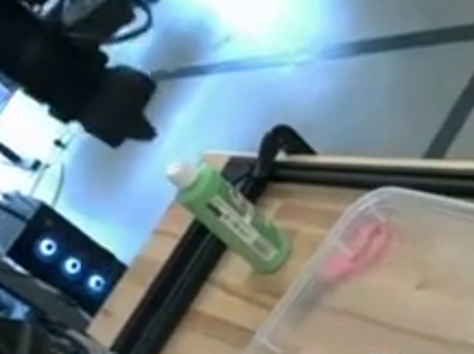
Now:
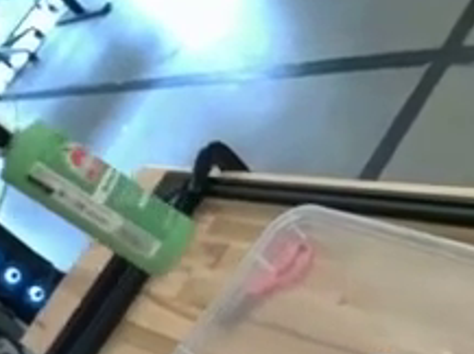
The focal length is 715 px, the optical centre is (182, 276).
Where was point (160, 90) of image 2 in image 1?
[215, 76]
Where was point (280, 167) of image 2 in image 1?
[342, 148]
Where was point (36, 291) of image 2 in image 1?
[96, 281]
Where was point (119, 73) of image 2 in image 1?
[171, 60]
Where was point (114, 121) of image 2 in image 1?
[169, 108]
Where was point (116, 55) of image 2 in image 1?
[168, 42]
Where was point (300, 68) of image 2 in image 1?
[357, 47]
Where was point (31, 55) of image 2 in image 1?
hidden
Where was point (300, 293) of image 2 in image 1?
[375, 278]
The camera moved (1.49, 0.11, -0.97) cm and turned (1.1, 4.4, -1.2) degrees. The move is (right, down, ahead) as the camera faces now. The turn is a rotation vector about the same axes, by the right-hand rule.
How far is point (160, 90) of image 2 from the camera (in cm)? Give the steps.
In image 1: (215, 76)
Lens distortion: small
With the camera's turn undone = (215, 76) rotated by (-1.1, -4.4, 1.2) degrees = (164, 91)
Parallax in x = 164 − 160 = 4 px, too small to triangulate
Estimated depth ≈ 344.3 cm
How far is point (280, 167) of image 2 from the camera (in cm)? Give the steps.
In image 1: (342, 148)
Lens distortion: small
With the camera's turn undone = (342, 148) rotated by (-1.1, -4.4, 1.2) degrees = (287, 167)
Parallax in x = 287 − 280 = 7 px, too small to triangulate
Estimated depth ≈ 239.3 cm
